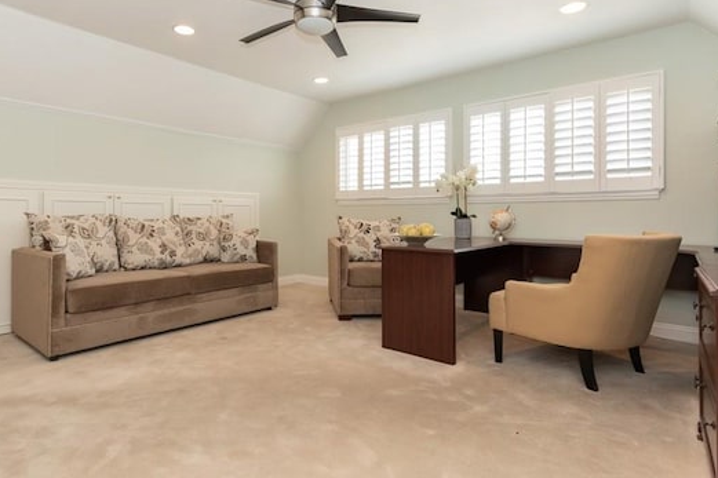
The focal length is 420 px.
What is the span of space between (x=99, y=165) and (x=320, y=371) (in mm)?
3083

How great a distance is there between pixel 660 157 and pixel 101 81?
4814 mm

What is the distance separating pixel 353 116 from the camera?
5.39m

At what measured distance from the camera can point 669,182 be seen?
3.53 meters

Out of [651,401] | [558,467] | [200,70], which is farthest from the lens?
[200,70]

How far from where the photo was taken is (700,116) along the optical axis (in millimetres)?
3397

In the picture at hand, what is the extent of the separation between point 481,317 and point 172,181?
11.8ft

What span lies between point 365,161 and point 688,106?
310 centimetres

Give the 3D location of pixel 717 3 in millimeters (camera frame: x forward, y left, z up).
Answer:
(2761, -2242, 1489)

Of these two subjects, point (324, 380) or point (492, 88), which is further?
point (492, 88)

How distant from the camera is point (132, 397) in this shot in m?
2.22

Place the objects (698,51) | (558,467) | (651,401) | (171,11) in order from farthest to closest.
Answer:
1. (698,51)
2. (171,11)
3. (651,401)
4. (558,467)

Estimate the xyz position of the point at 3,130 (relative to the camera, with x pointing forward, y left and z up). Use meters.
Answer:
(3.29, 3.03, 0.92)

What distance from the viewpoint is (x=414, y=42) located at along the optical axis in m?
3.57

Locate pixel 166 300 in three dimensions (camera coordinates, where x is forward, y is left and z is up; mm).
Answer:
(3363, 1600, -510)

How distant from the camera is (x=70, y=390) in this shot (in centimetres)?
227

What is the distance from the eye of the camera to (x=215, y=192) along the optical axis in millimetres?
5017

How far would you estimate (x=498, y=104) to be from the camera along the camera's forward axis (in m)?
4.26

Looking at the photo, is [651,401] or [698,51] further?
[698,51]

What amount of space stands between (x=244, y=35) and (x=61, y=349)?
2727 millimetres

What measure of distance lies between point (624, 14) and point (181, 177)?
440cm

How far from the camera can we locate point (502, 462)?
1.76m

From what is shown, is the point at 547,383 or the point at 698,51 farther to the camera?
the point at 698,51
